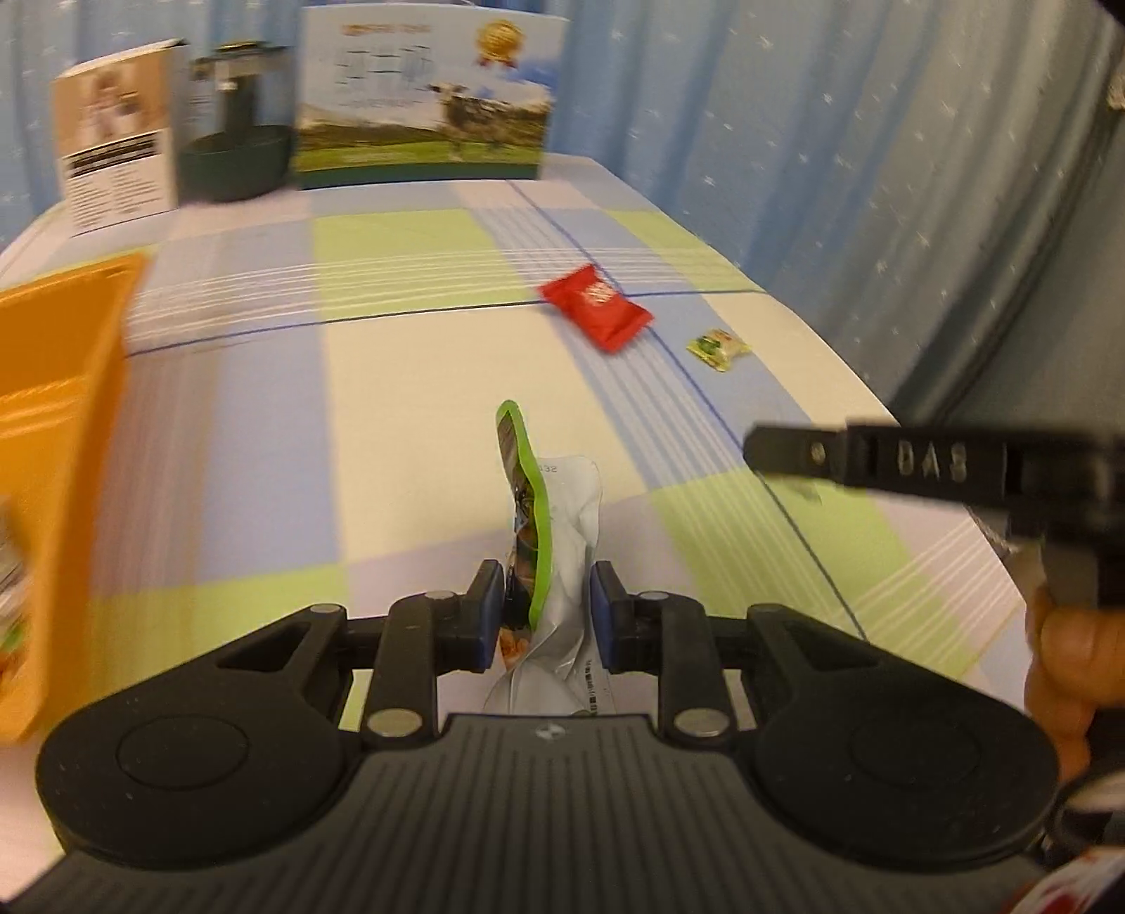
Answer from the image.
Q: If the camera's near clipping plane were pushed steadily outward, which of the red candy seen at x=583, y=297 or the snack pouch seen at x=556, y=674 would get clipped first?
A: the snack pouch
Q: In pixel coordinates where y counts downward from the top row, which of the snack pouch or the red candy seen at x=583, y=297 has the larger y value?
A: the snack pouch
